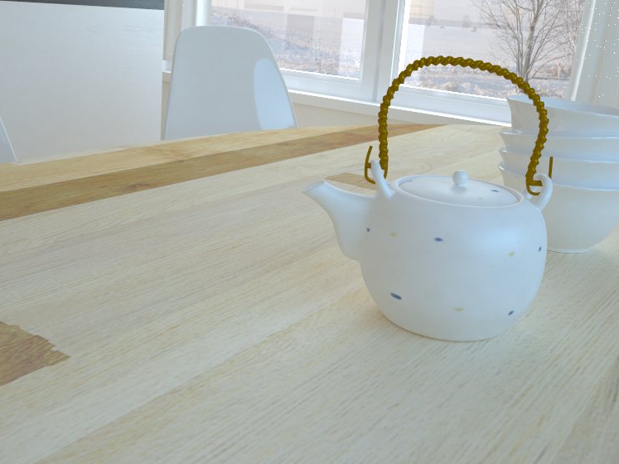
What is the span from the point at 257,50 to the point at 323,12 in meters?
1.80

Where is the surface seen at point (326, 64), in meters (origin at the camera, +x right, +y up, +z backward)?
(0.09, 0.84, -3.63)

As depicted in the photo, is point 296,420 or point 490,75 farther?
point 490,75

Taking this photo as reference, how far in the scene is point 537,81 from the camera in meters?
3.07

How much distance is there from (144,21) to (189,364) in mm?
2332

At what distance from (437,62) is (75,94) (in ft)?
6.95

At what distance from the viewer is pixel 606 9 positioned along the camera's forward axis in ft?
8.88

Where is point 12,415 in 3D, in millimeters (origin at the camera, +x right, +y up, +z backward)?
(-169, -104, -428)

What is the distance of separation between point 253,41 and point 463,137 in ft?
2.20

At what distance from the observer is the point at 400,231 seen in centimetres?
54

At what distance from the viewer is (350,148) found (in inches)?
51.0

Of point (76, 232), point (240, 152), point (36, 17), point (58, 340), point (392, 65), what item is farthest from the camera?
point (392, 65)

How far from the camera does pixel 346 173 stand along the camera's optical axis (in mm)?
1099

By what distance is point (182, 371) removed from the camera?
1.61 ft

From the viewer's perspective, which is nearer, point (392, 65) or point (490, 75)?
point (490, 75)

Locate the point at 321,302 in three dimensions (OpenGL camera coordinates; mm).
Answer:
(10, -59, -618)

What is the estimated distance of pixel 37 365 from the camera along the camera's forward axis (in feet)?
1.59

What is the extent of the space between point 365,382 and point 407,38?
306cm

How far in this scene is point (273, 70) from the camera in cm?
192

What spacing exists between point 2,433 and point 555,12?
2.99 meters

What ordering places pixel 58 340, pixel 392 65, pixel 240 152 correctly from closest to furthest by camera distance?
pixel 58 340 < pixel 240 152 < pixel 392 65

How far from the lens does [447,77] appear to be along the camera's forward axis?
3287 mm

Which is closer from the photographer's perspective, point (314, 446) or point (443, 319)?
point (314, 446)
